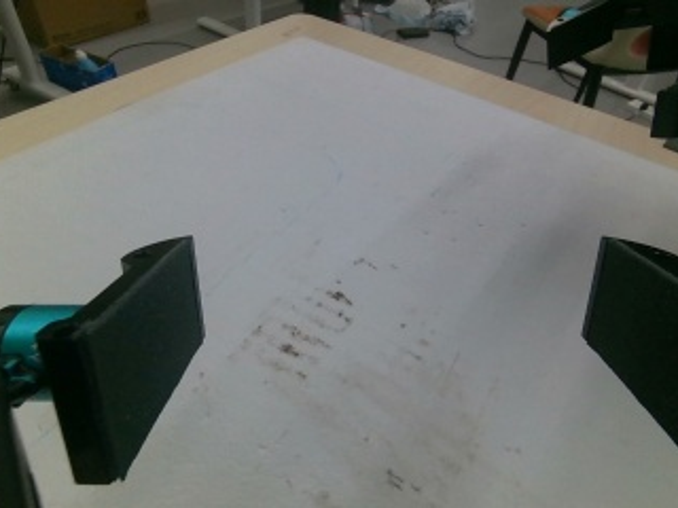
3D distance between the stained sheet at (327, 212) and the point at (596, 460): 21.3 cm
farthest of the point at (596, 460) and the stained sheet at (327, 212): the stained sheet at (327, 212)
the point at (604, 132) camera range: 47.2 cm
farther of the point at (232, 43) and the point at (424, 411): the point at (232, 43)
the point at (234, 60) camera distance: 51.9 cm
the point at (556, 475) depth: 20.6 cm
